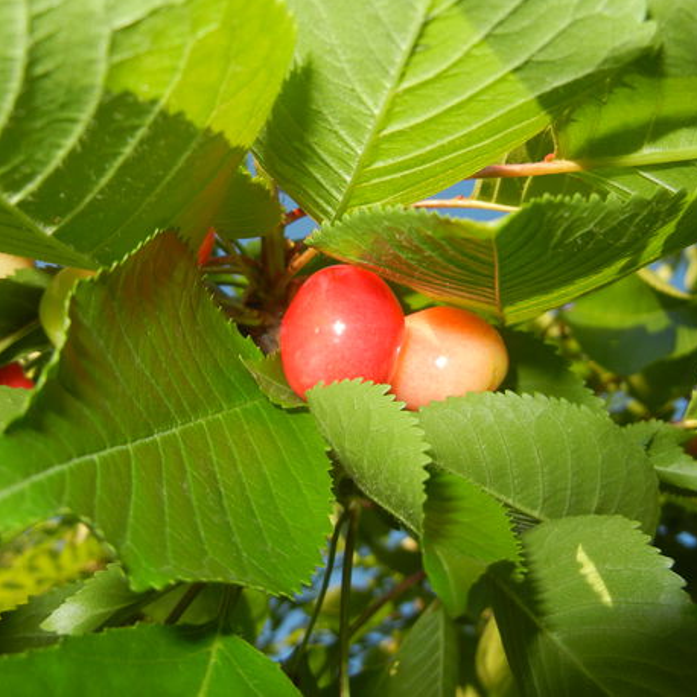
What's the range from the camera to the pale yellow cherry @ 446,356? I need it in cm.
The depth is 18.6 cm.
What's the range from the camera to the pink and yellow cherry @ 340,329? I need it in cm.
The depth is 17.4 cm.
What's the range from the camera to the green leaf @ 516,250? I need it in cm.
The depth is 16.0 cm.
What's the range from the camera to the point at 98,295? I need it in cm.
The depth is 14.8 cm.
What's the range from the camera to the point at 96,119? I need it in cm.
The depth is 14.8 cm.
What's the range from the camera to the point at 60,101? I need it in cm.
The depth is 14.4 cm.
